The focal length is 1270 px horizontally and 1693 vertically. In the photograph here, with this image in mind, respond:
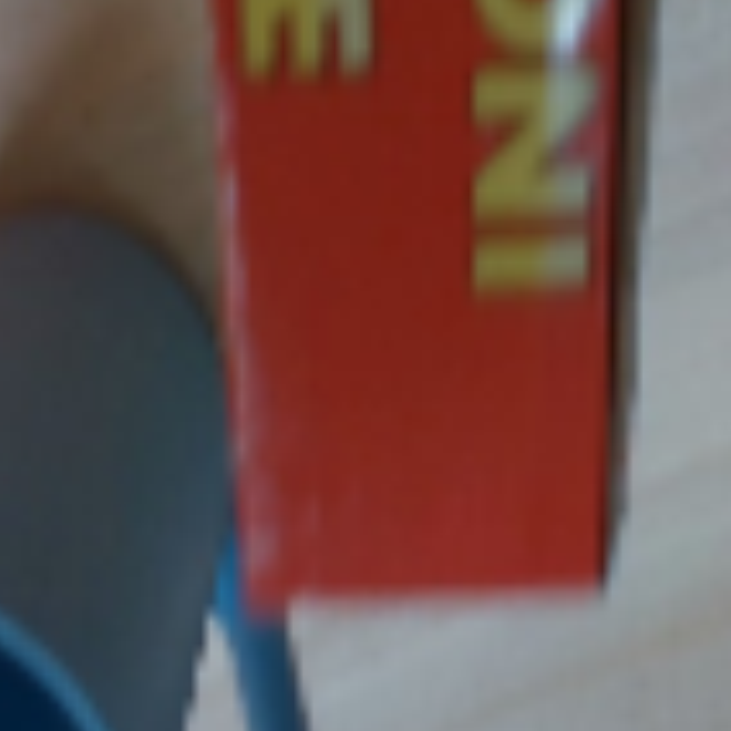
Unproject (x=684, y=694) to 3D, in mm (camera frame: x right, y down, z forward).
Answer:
(79, 61, 311)

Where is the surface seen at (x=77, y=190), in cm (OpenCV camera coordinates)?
(-6.2, -2.8, 28.2)

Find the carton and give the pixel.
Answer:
(427, 169)

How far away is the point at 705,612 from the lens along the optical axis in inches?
11.91

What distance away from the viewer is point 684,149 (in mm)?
265

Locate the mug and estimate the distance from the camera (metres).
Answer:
(15, 684), 0.275 metres

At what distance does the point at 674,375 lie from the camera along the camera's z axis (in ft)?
0.926

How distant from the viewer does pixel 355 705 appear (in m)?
0.319

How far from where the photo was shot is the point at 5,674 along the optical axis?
10.86 inches

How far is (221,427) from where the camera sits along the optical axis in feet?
0.890

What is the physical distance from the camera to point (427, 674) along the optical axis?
315mm

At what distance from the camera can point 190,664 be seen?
0.776 ft
